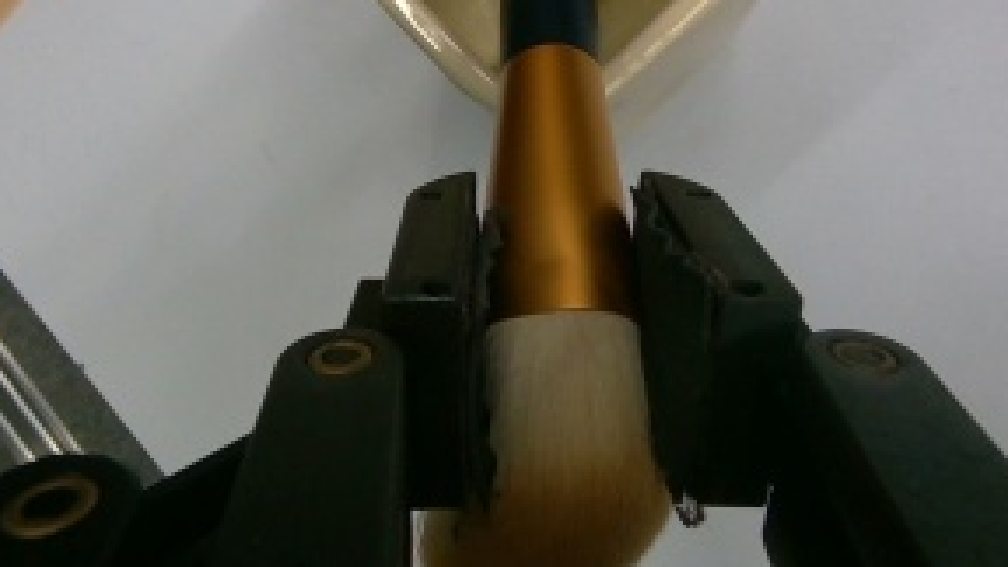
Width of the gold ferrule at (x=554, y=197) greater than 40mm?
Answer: no
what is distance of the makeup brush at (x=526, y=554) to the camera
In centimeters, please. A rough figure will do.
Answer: Depth: 8cm.
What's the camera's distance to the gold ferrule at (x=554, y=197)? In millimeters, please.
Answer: I'd estimate 98mm.
